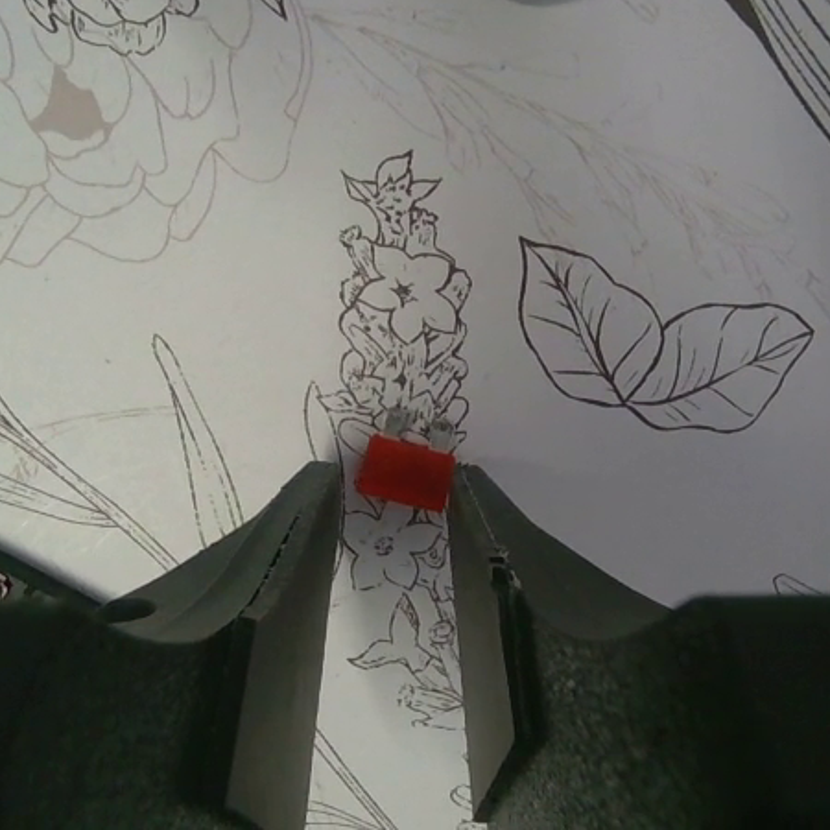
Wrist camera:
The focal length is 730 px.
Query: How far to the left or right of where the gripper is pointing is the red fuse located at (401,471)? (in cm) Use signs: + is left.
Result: -0.5
